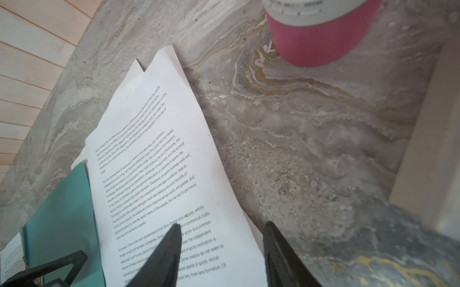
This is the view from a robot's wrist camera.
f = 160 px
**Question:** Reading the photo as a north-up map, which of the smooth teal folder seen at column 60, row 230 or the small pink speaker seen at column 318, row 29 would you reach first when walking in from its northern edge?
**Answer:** the small pink speaker

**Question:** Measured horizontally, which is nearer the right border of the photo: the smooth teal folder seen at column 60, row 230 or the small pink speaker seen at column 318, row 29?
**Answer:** the small pink speaker

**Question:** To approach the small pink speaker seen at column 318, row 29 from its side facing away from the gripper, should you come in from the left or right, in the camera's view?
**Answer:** right

